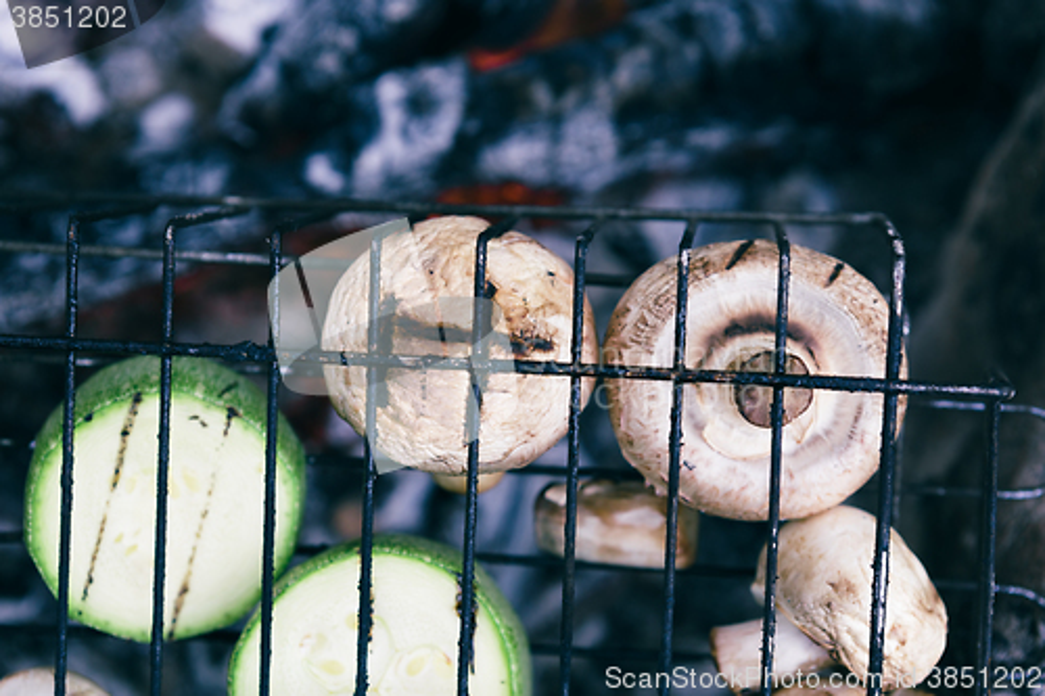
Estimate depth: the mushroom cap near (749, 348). Roughly 16 centimetres
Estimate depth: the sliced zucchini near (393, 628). Roughly 16 centimetres
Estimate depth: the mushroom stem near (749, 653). Roughly 18 centimetres
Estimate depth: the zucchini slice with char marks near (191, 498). Roughly 17 centimetres
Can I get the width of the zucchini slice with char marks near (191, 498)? Roughly 5 centimetres
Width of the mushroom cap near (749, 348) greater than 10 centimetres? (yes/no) No
